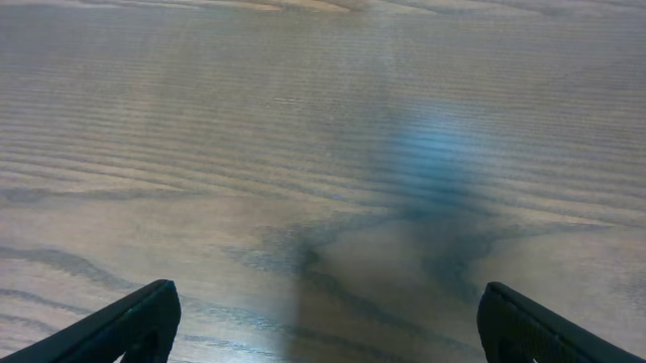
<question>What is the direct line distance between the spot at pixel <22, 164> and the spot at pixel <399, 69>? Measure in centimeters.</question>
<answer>About 28.9cm</answer>
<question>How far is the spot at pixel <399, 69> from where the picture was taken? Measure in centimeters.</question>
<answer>About 25.2cm</answer>
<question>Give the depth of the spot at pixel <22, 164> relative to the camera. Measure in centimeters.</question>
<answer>About 23.9cm</answer>
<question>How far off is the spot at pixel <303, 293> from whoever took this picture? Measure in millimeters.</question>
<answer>About 187mm</answer>
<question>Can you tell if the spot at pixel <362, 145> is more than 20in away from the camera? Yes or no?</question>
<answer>No</answer>
